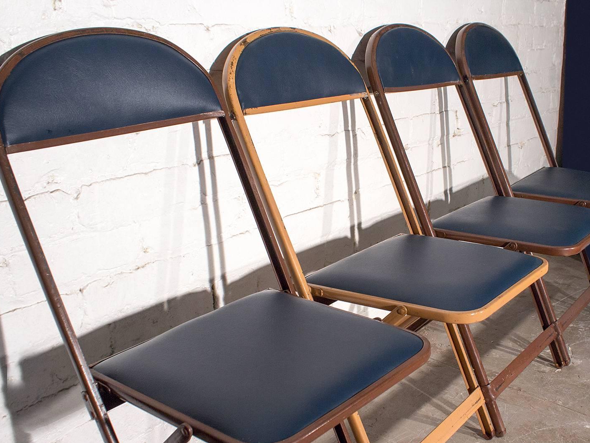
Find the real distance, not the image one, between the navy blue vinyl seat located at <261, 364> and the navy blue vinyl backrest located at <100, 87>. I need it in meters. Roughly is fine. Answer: About 0.5 m apart.
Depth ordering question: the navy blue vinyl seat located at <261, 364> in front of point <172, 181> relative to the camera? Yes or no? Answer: Yes.
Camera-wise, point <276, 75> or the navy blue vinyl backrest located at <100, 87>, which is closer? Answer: Going with the navy blue vinyl backrest located at <100, 87>.
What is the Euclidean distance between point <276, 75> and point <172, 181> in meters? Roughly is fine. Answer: Straight line: 0.3 m.
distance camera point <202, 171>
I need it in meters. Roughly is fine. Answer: Maybe 1.6 m.
